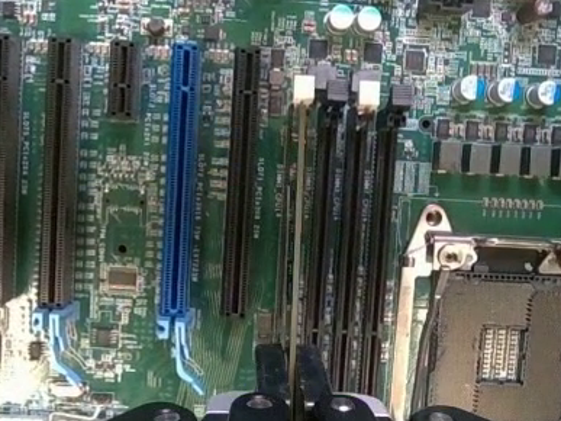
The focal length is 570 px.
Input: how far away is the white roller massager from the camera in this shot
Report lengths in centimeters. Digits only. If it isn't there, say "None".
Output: None
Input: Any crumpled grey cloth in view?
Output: No.
